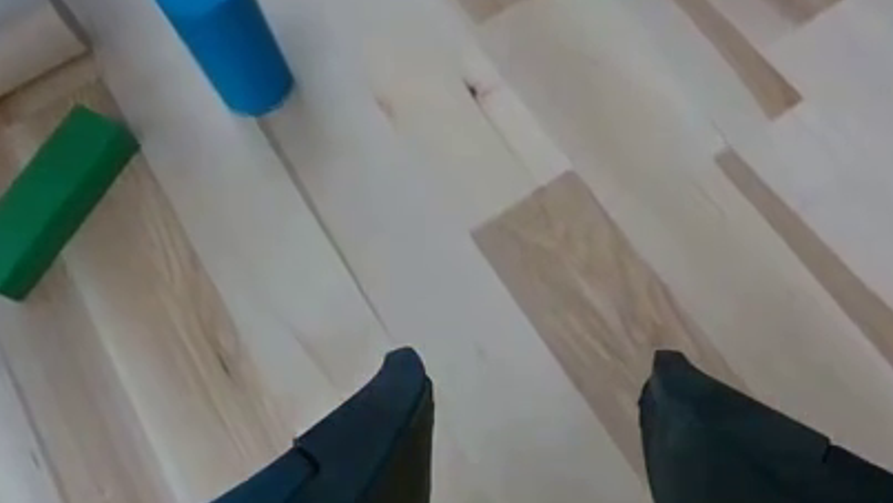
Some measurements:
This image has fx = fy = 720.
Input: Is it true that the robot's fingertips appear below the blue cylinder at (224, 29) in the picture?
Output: yes
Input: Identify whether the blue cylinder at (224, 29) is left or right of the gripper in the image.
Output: left
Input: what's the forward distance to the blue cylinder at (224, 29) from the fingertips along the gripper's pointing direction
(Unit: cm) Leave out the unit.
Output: 15.1
